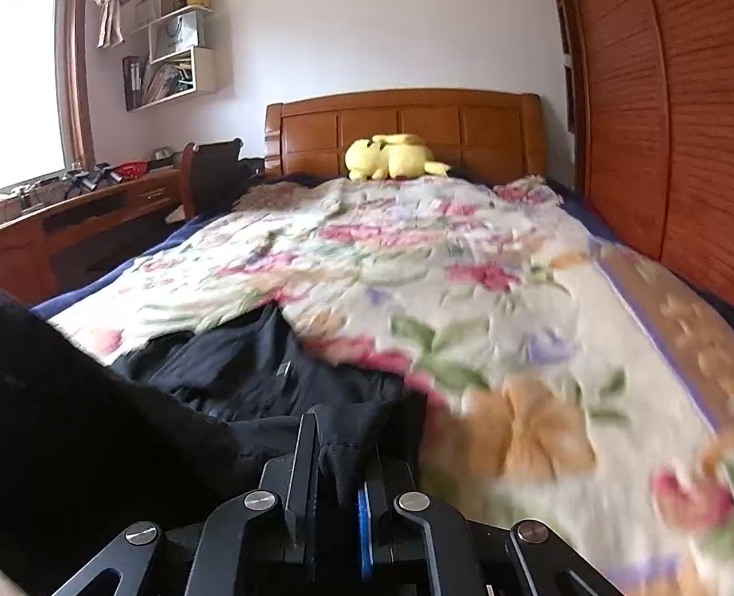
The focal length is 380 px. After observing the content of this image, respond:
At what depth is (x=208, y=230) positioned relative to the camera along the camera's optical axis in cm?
131.4

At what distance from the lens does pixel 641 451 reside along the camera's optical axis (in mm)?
324

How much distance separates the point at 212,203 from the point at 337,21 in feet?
3.664

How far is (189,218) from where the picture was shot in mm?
1452

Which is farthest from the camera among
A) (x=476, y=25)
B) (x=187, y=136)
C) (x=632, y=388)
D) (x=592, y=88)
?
(x=187, y=136)

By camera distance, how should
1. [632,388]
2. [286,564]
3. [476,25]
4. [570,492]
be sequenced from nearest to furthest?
[286,564] < [570,492] < [632,388] < [476,25]

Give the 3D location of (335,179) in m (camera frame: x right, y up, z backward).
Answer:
(-0.133, 0.517, -1.671)

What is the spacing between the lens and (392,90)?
1714 millimetres

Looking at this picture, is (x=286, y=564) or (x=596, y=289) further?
(x=596, y=289)

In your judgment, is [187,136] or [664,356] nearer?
[664,356]

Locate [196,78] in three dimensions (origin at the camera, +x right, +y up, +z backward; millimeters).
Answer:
(-880, 1204, -1745)

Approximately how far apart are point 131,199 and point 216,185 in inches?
17.02

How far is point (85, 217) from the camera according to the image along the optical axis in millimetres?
1322

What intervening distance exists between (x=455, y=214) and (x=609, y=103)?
0.664 m

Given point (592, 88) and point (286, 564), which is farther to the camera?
point (592, 88)

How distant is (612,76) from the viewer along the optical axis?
880 millimetres

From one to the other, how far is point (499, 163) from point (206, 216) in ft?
4.285

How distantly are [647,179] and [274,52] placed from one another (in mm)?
1790

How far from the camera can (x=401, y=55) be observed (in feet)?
5.459

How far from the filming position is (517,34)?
150.5 cm

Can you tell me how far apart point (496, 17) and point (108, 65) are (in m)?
2.075

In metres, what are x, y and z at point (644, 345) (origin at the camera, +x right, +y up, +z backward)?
(0.409, -0.059, -0.472)

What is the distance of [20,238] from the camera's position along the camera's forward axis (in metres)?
0.949
